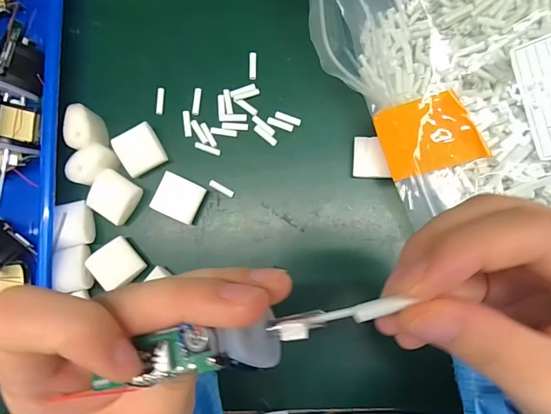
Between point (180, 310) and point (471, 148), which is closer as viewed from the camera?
point (180, 310)

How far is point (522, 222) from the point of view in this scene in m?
0.11

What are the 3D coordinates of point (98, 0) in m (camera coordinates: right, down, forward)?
(-0.167, -0.194, 0.358)

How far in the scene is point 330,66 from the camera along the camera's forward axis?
0.29 metres

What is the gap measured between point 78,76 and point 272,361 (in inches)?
12.70

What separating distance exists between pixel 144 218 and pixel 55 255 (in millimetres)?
73

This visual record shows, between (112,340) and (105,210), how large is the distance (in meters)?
0.24

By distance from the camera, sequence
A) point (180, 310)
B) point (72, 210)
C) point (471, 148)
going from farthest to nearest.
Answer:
point (72, 210)
point (471, 148)
point (180, 310)

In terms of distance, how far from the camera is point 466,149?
27.9 centimetres

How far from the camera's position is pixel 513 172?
26.5cm

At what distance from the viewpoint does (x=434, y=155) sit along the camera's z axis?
28.6 centimetres

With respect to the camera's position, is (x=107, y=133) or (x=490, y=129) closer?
(x=490, y=129)

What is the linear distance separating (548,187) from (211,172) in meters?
0.25

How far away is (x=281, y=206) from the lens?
322 mm

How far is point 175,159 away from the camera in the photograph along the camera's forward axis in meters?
0.33

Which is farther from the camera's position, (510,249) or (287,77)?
(287,77)

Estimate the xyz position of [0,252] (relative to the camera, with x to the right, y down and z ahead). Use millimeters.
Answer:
(-223, 37, 307)

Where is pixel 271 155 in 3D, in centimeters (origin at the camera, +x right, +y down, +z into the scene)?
(-0.4, -4.4, 32.6)

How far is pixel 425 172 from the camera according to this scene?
0.29 m

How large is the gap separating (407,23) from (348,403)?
0.32 m

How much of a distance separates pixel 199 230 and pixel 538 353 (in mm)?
256

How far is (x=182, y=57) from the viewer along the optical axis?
341 mm

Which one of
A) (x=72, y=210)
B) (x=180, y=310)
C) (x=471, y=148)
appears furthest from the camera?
(x=72, y=210)
